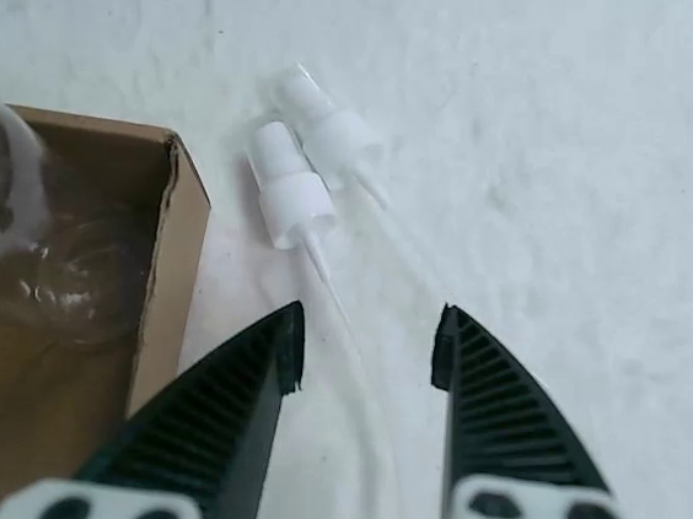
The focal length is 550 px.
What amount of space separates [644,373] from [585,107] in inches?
4.16

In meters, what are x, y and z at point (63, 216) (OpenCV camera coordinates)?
(-0.094, -0.014, 0.184)

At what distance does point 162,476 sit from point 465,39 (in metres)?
0.21

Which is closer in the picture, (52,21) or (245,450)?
(245,450)

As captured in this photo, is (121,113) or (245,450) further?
(121,113)

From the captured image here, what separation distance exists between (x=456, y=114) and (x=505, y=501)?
0.17m

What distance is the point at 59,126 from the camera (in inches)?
5.87

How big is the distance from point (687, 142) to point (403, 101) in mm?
113

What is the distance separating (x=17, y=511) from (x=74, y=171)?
124 mm

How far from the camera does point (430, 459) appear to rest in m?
0.18

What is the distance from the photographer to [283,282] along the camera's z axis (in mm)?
196

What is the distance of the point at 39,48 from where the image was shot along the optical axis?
21.9cm

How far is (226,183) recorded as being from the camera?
20.5cm

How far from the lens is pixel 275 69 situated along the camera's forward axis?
22.2 cm

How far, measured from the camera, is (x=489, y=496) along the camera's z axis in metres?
0.08

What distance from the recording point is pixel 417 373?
7.35 inches

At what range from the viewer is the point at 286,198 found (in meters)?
0.19

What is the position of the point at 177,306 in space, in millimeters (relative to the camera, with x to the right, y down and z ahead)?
(-54, 15, 176)

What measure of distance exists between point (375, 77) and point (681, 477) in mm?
179

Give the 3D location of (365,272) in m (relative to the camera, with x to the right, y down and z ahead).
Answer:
(0.007, 0.005, 0.197)

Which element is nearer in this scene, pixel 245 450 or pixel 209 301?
pixel 245 450
